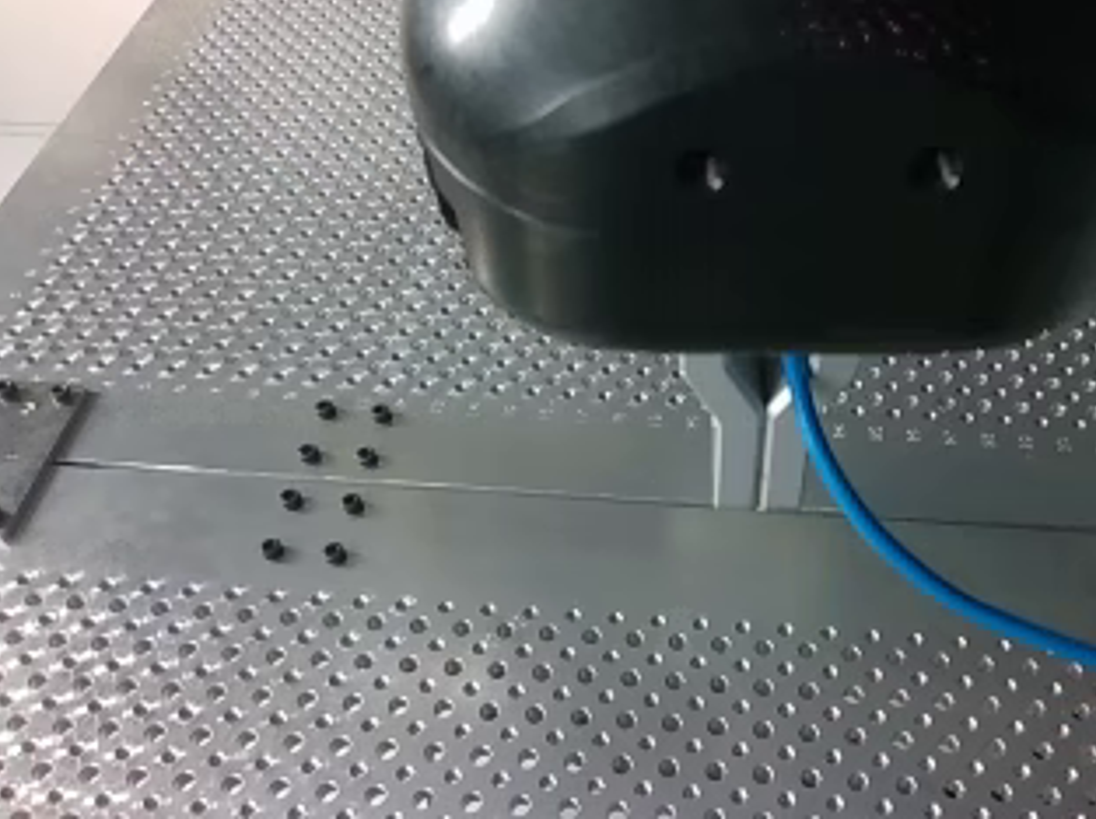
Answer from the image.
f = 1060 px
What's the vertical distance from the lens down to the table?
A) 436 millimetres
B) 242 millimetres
A
